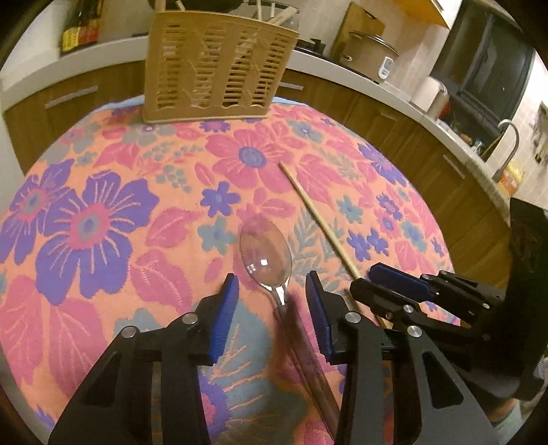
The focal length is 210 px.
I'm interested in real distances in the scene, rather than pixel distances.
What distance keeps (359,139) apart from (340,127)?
4.5 cm

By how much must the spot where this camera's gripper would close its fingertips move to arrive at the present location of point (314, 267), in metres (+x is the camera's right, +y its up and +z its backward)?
(0.031, 0.004, -0.027)

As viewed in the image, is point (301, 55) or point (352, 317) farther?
point (301, 55)

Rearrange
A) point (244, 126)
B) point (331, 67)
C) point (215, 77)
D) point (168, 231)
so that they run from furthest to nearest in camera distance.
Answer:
point (331, 67) > point (244, 126) > point (215, 77) > point (168, 231)

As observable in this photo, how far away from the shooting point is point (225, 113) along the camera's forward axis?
25.2 centimetres

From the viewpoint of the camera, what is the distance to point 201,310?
3.23 inches

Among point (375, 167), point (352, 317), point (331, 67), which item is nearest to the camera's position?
point (352, 317)

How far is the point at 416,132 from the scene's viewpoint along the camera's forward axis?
768mm

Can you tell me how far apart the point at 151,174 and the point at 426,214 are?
383mm

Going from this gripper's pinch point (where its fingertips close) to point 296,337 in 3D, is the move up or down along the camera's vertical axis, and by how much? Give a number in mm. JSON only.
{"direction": "down", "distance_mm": 35}

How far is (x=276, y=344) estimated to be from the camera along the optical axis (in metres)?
0.114

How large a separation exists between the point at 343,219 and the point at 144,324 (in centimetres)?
18.9

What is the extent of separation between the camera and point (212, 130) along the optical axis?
23.0cm

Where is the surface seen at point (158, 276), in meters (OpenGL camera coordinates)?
(-0.073, -0.031, -0.117)

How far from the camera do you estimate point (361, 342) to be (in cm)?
6.2

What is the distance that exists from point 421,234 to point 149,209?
0.316 m

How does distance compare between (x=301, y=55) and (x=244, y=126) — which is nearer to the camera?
(x=244, y=126)

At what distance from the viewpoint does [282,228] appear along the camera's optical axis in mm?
171

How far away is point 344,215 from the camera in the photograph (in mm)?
207

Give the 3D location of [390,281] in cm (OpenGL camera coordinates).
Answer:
(9.6, -4.4, -15.0)

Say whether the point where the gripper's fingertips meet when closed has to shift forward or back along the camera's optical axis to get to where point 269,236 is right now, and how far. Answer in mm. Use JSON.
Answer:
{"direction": "forward", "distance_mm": 32}

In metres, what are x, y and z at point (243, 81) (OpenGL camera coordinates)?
(-0.040, 0.188, -0.223)

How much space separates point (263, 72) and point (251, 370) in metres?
0.314

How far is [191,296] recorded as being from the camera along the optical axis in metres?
0.117

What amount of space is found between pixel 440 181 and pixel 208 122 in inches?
38.26

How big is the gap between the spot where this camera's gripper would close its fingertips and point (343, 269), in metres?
0.067

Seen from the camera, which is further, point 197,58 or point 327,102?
point 327,102
